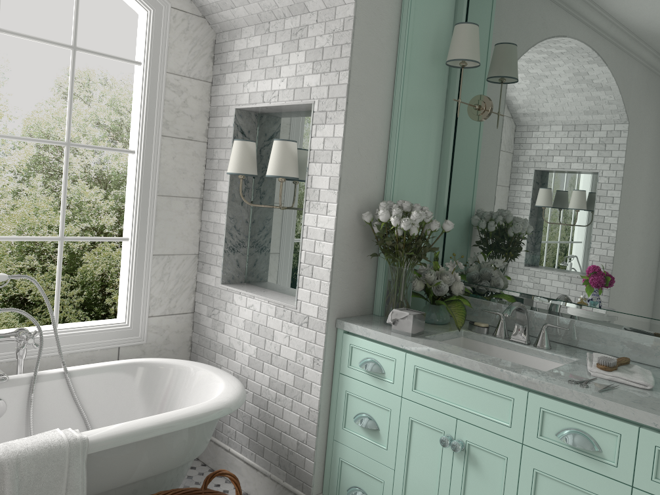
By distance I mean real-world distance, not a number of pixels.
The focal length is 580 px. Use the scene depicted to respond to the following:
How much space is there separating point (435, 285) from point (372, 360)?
1.71 feet

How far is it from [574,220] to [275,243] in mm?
1680

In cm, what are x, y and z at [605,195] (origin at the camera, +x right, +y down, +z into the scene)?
(132, -25, 278)

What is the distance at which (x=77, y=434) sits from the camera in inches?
88.6

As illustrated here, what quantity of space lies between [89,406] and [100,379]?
0.14m

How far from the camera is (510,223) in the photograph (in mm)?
3125

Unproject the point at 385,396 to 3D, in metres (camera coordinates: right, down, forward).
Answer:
(0.27, 0.71, 2.81)

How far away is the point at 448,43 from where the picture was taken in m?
3.33

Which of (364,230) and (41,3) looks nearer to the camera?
(364,230)

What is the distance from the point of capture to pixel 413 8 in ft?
10.1

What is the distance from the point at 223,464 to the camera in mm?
3618

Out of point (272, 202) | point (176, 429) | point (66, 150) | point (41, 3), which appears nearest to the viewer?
point (176, 429)

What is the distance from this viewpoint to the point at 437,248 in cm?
298

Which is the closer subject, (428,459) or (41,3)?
(428,459)

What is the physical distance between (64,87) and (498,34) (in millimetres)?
6665

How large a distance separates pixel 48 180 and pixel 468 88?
6551mm

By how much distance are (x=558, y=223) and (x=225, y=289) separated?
196 centimetres

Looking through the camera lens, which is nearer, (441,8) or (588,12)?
(588,12)

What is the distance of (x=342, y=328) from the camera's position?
9.85 ft

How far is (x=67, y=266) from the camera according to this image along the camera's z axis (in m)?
8.26

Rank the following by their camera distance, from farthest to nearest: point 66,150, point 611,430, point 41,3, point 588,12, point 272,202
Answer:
point 41,3 > point 272,202 > point 66,150 > point 588,12 > point 611,430

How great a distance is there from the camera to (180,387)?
3.26 metres

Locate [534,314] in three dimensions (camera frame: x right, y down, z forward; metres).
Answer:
(1.06, 0.35, 3.03)
